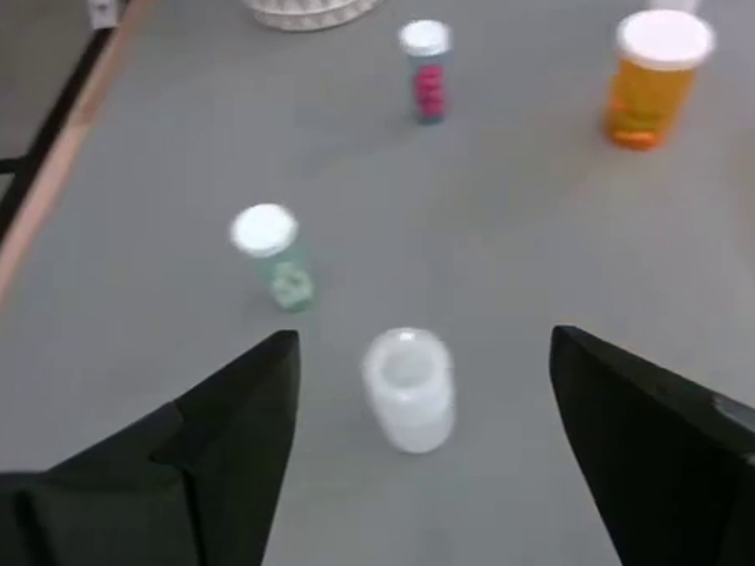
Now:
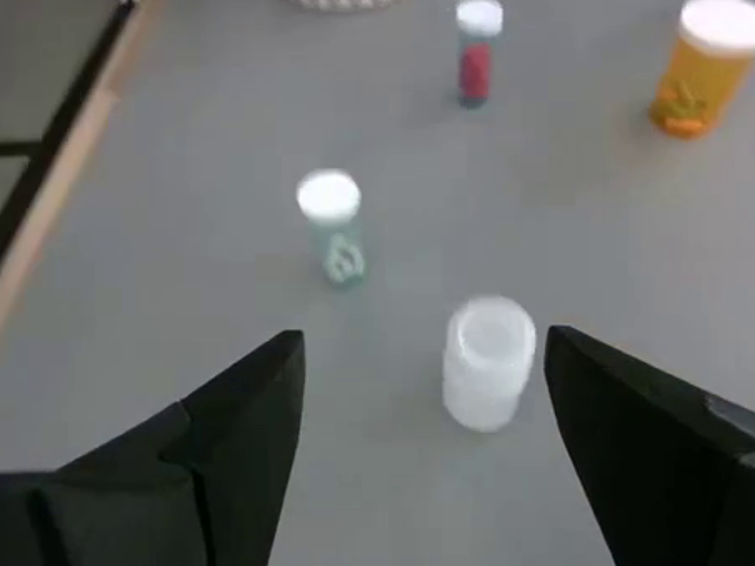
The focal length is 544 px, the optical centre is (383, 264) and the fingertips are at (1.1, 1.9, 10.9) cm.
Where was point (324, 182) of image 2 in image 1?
[258, 214]
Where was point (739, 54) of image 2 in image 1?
[681, 66]
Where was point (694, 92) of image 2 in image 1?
[643, 104]
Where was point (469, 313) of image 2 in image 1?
[384, 348]
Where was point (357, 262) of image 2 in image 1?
[305, 287]
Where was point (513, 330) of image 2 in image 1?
[428, 360]
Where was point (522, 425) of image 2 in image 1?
[457, 446]
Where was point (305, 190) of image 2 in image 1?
[241, 223]
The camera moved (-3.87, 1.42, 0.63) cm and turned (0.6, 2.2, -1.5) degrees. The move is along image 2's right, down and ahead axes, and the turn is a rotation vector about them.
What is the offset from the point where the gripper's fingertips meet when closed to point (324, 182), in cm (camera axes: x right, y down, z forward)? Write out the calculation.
Match in image 1: (258, 214)
Lens distortion: small
Corrected for the turn = (258, 214) rotated by (-0.6, -2.2, 1.5) degrees = (237, 216)
Parallax in x = 237 - 324 = -87 px
Pixels from centre = 237 - 383 = -146 px
Depth = (focal length * move right - pixels from centre * move ahead) / parallax = (544 * (-3.87) - (-146) * 0.63) / (-87) = (-2105.28 - (-91.98)) / (-87) = -2013.3 / (-87) = 23.1 cm
Right of the camera = (x - centre x) * depth / focal length = (324 - 383) * 23.1 / 544 = -2.5 cm
Down from the camera = (y - centre y) * depth / focal length = (182 - 264) * 23.1 / 544 = -3.5 cm
From the fingertips = (right, down, depth) - fingertips = (-2.5, -3.5, 23.1) - (1.1, 1.9, 10.9) = (-3.6, -5.4, 12.2) cm
Between the fingers? no
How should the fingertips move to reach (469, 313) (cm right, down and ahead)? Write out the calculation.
Match in image 1: (384, 348)
Lens distortion: small
Corrected for the turn = (384, 348) rotated by (-0.6, -2.2, 1.5) degrees = (361, 354)
Parallax in x = 361 - 469 = -108 px
Pixels from centre = 361 - 383 = -22 px
Depth = (focal length * move right - pixels from centre * move ahead) / parallax = (544 * (-3.87) - (-22) * 0.63) / (-108) = (-2105.28 - (-13.86)) / (-108) = -2091.42 / (-108) = 19.4 cm
Right of the camera = (x - centre x) * depth / focal length = (469 - 383) * 19.4 / 544 = 3.1 cm
Down from the camera = (y - centre y) * depth / focal length = (313 - 264) * 19.4 / 544 = 1.7 cm
From the fingertips = (right, down, depth) - fingertips = (3.1, 1.7, 19.4) - (1.1, 1.9, 10.9) = (2.0, -0.2, 8.5) cm
Between the fingers? no
